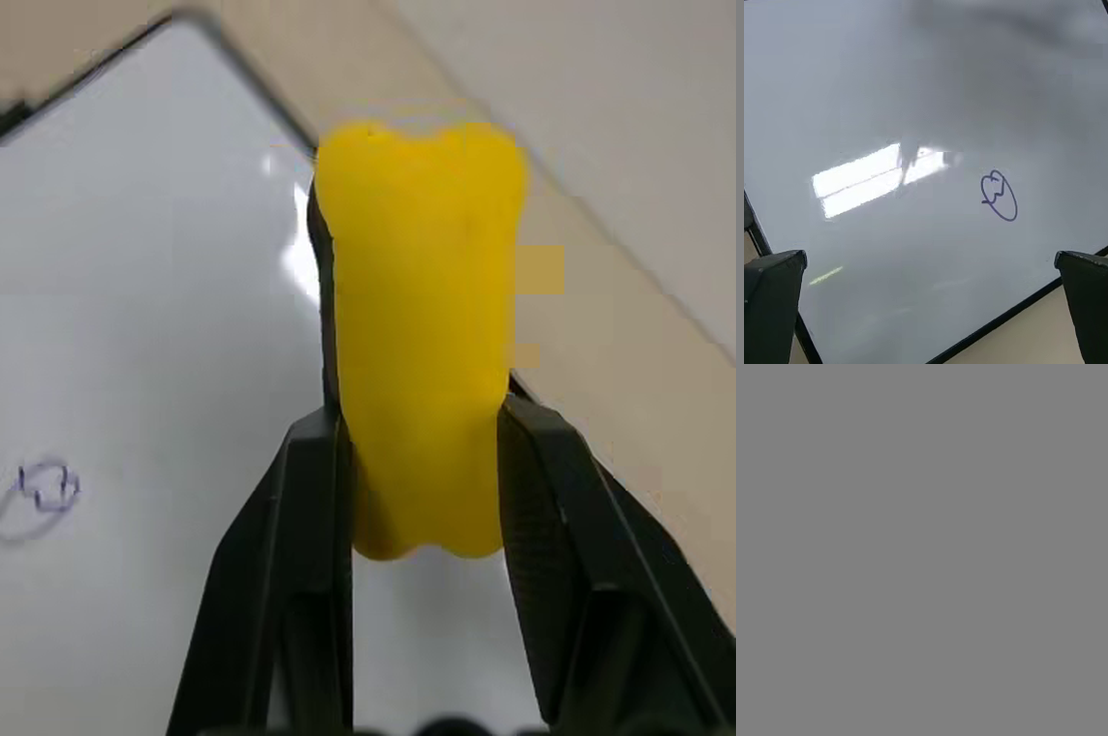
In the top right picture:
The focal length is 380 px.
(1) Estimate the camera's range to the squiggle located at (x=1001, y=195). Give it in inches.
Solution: About 8.3 inches
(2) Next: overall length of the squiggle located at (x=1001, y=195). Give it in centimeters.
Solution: About 2.9 centimeters
